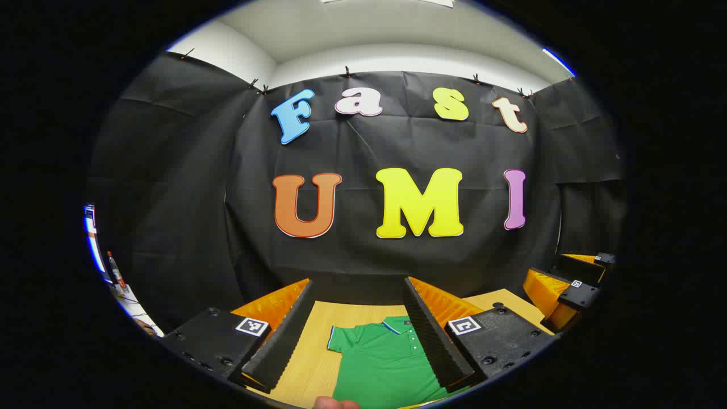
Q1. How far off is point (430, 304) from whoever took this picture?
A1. I'd estimate 9.7 cm.

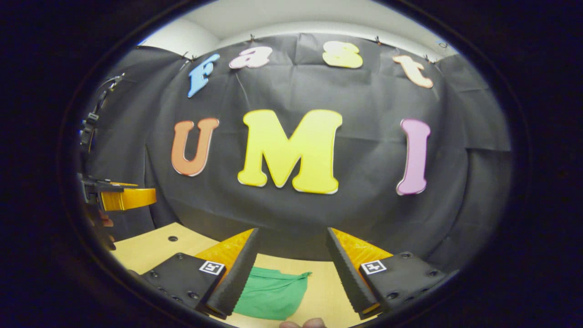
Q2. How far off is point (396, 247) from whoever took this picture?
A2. I'd estimate 41.0 cm.

